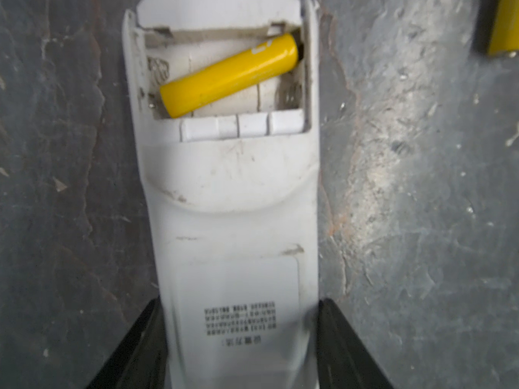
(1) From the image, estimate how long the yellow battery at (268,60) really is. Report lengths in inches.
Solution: 1.7 inches
